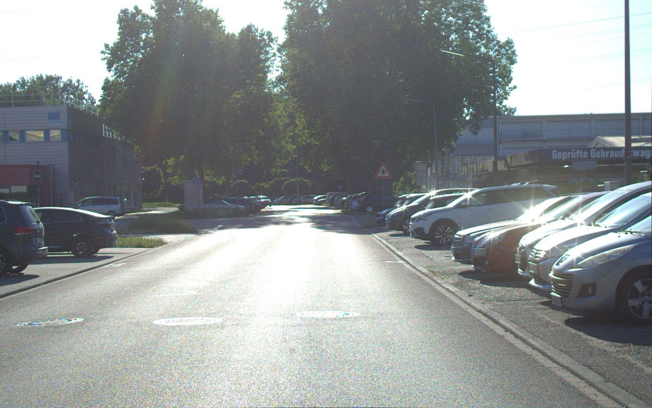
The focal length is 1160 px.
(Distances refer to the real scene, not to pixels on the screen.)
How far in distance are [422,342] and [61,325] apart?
5.00m

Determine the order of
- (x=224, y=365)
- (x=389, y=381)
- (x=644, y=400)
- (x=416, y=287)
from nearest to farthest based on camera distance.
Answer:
(x=644, y=400)
(x=389, y=381)
(x=224, y=365)
(x=416, y=287)

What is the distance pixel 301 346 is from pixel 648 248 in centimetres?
406

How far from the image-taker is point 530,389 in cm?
947

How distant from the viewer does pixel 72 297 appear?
19721mm

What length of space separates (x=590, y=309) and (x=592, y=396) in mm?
3958

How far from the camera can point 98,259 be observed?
3257 cm

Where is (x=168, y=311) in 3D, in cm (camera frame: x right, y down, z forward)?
(-215, 154, 1616)

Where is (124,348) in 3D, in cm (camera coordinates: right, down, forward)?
(-206, 153, 1208)

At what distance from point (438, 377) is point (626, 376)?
1573mm

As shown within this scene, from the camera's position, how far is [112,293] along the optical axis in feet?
66.9

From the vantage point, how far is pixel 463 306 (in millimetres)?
17120

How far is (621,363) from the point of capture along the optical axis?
10500 mm

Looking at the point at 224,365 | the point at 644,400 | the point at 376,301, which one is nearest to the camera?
the point at 644,400

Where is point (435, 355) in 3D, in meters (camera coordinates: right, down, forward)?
(1.09, 1.51, 11.38)

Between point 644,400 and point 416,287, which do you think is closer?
point 644,400

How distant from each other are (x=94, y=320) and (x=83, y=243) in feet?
61.1

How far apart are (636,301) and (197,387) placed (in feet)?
18.5

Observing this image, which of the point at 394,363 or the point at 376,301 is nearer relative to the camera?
the point at 394,363

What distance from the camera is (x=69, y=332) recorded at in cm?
1412

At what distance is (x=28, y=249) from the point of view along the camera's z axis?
2496 cm

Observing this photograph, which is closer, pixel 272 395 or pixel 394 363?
pixel 272 395

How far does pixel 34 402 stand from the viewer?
8.63 m
